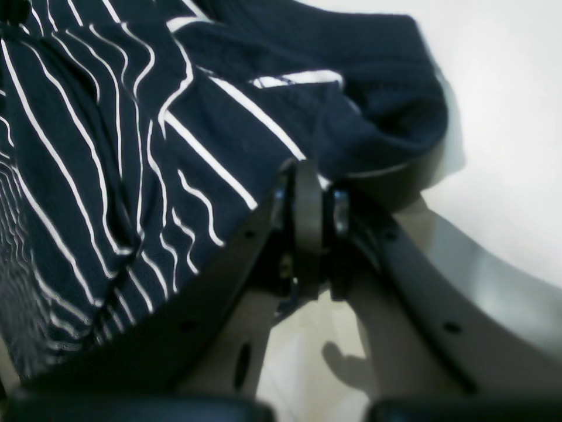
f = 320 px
the spot at (x=483, y=80) z-depth: 3 inches
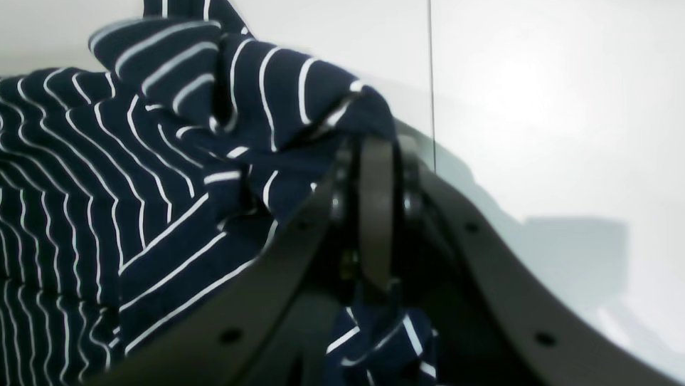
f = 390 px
the spot at (x=452, y=183) z-depth: 8 inches
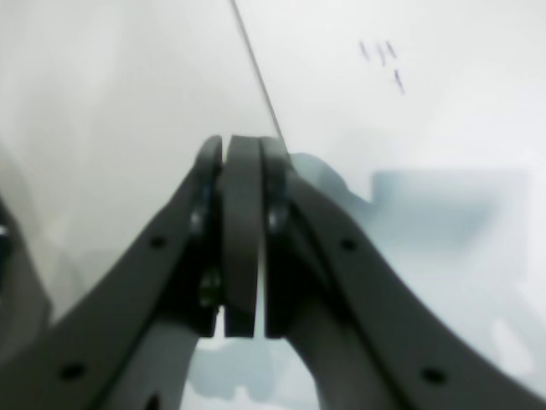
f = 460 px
the spot at (x=209, y=86) z-depth: 6 inches
